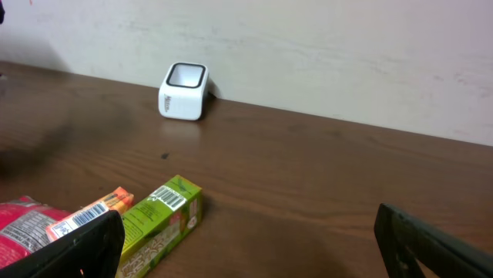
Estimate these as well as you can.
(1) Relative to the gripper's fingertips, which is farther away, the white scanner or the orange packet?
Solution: the white scanner
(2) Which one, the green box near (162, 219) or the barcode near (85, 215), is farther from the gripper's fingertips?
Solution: the barcode
